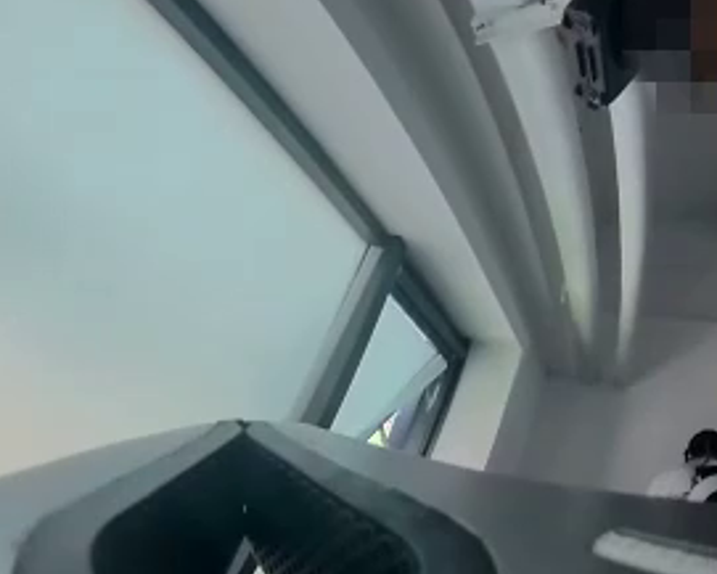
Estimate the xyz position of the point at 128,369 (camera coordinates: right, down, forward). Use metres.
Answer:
(-0.501, 0.199, 0.790)

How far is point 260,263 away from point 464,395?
1.330 metres

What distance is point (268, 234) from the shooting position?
3.577ft

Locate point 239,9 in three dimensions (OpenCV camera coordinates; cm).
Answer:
(-23.5, -61.7, 72.7)

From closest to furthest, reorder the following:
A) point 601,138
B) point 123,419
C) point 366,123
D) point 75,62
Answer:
point 75,62 → point 123,419 → point 366,123 → point 601,138

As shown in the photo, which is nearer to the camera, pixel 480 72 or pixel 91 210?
pixel 91 210

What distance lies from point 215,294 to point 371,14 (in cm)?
78.3

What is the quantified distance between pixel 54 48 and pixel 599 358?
2822mm

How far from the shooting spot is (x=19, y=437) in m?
0.599

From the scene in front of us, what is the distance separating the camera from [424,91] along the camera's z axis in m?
1.018

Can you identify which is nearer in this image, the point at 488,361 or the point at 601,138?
the point at 601,138

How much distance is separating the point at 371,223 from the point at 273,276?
0.430m

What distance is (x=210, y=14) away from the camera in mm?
756

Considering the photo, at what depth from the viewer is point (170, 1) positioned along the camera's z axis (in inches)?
27.03

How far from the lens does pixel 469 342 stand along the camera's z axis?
6.909 ft

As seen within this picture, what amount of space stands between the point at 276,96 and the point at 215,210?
35.1 centimetres

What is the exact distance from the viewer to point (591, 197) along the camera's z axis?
1270 millimetres

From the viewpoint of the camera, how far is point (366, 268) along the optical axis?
4.654ft

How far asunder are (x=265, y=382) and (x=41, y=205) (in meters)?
0.787

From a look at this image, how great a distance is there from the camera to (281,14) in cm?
71.8

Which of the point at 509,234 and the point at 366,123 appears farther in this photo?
the point at 509,234

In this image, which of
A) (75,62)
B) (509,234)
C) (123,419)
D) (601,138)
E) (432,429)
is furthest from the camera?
(432,429)

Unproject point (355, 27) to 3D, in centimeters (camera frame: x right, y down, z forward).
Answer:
(1.9, -55.1, 76.2)
